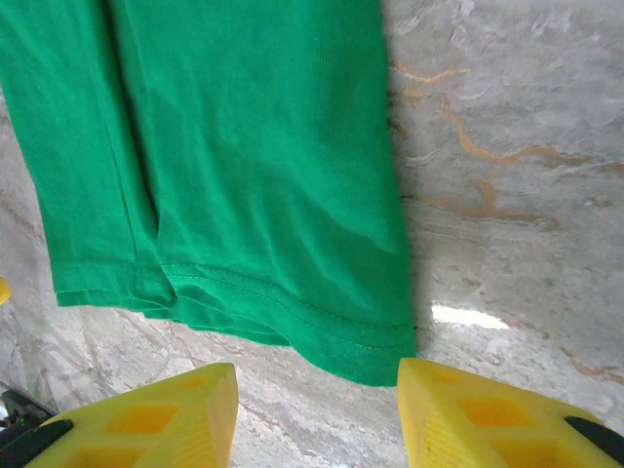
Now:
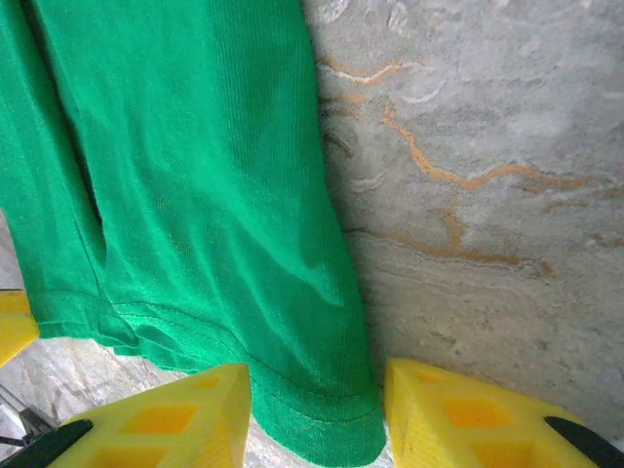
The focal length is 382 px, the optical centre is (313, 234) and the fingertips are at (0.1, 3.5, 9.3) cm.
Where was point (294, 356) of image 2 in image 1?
[348, 296]
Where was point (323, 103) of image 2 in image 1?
[389, 96]
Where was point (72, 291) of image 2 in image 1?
[103, 259]
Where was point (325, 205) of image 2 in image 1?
[390, 173]
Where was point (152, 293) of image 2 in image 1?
[203, 255]
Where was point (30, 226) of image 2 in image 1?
[63, 197]
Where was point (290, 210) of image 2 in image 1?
[362, 175]
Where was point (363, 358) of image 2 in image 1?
[408, 297]
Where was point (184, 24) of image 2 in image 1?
[276, 24]
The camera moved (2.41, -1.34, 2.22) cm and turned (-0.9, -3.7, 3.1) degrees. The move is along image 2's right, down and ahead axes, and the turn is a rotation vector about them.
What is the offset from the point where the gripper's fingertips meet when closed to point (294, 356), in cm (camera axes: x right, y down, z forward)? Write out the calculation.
Match in image 1: (348, 296)
Lens distortion: small
With the camera's turn undone = (348, 296) rotated by (0.9, 3.7, -3.1) degrees = (376, 288)
Shift in x = 376 - 294 = 82 px
Pixels from centre = 376 - 313 = 63 px
Depth = (focal length * move right - pixels from centre * move ahead) / shift = (382 * 2.41 - 63 * 2.22) / 82 = (920.62 - 139.86) / 82 = 780.76 / 82 = 9.5 cm
Right of the camera = (x - centre x) * depth / focal length = (294 - 313) * 9.5 / 382 = -0.5 cm
Down from the camera = (y - centre y) * depth / focal length = (356 - 234) * 9.5 / 382 = 3.0 cm
Offset = (right, down, depth) - fingertips = (-0.5, 3.0, 9.5) - (0.1, 3.5, 9.3) = (-0.6, -0.5, 0.2) cm
Is that point where the fingertips would close? yes
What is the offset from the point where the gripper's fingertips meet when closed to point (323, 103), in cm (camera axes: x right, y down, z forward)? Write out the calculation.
Match in image 1: (389, 96)
Lens distortion: small
With the camera's turn undone = (389, 96) rotated by (0.9, 3.7, -3.1) degrees = (408, 82)
Shift in x = 408 - 323 = 85 px
Pixels from centre = 408 - 313 = 95 px
Depth = (focal length * move right - pixels from centre * move ahead) / shift = (382 * 2.41 - 95 * 2.22) / 85 = (920.62 - 210.9) / 85 = 709.72 / 85 = 8.3 cm
Right of the camera = (x - centre x) * depth / focal length = (323 - 313) * 8.3 / 382 = 0.2 cm
Down from the camera = (y - centre y) * depth / focal length = (103 - 234) * 8.3 / 382 = -2.8 cm
Offset = (right, down, depth) - fingertips = (0.2, -2.8, 8.3) - (0.1, 3.5, 9.3) = (0.1, -6.3, -1.0) cm
Is that point where the fingertips would close? no
